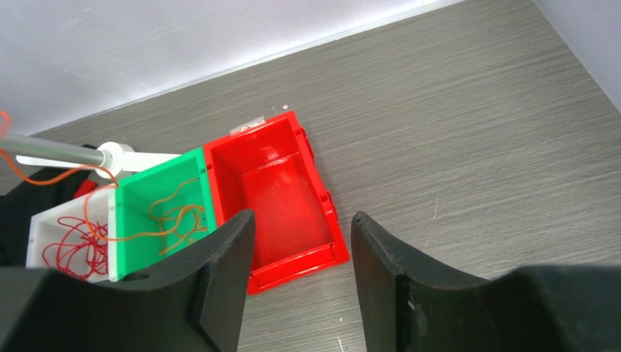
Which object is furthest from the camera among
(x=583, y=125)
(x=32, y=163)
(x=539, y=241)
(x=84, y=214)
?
(x=32, y=163)

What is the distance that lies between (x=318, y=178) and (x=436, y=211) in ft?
0.488

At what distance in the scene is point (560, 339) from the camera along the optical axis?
31 mm

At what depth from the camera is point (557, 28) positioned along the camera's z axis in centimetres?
45.8

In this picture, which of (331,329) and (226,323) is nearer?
(226,323)

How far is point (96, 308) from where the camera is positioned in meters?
0.042

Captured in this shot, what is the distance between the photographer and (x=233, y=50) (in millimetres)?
543

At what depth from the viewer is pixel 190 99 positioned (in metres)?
0.545

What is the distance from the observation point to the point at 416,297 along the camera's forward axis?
6.1 centimetres

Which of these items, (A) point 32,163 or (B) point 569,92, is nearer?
(B) point 569,92

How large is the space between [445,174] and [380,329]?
0.340 meters

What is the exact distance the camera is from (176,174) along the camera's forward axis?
40.8 cm

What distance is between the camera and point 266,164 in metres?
0.451

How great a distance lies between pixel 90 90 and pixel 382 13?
519 millimetres

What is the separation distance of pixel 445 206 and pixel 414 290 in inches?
13.57

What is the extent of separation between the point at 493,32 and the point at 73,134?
716 mm

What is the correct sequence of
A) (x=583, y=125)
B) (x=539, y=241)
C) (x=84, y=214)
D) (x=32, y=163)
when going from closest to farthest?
(x=539, y=241) → (x=583, y=125) → (x=84, y=214) → (x=32, y=163)

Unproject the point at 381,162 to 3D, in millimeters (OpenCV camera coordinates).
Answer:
(92, -17, 420)

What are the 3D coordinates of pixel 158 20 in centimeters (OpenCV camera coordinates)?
(-22.6, -23.1, 47.5)

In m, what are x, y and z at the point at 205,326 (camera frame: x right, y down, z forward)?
(-0.025, 0.036, 0.077)

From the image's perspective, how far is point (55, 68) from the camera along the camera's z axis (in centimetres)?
51.1

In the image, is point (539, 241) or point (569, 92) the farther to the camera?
point (569, 92)

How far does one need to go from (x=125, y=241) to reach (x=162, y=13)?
33.0 centimetres
